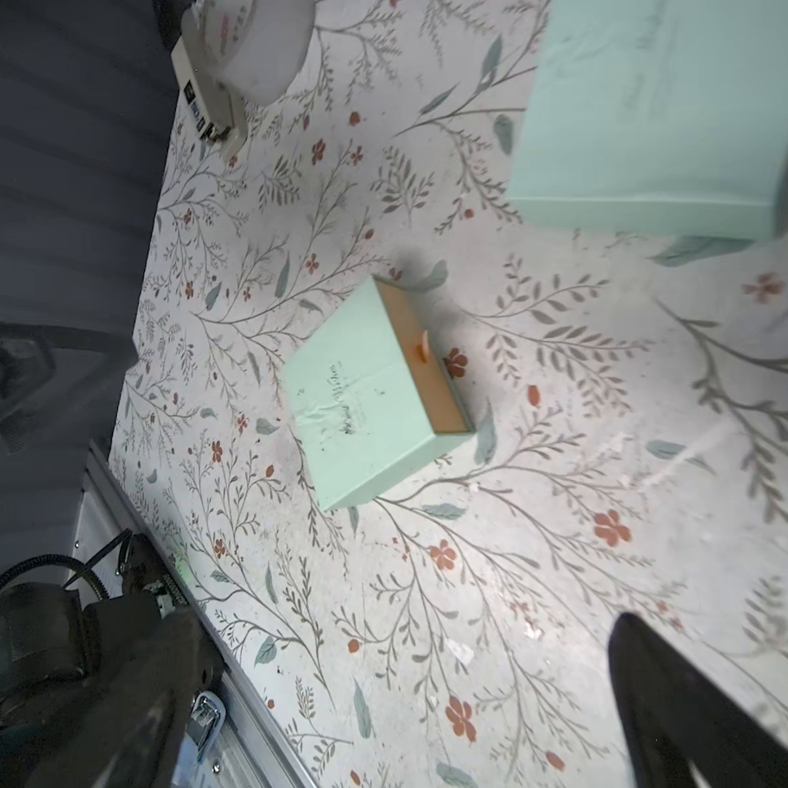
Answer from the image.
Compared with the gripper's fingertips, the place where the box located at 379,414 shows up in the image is higher.
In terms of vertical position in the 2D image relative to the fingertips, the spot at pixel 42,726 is further down.
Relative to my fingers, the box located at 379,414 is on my left.
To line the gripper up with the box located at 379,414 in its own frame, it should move 2 centimeters to the left and 2 centimeters down.
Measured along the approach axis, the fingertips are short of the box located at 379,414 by 13 centimeters.
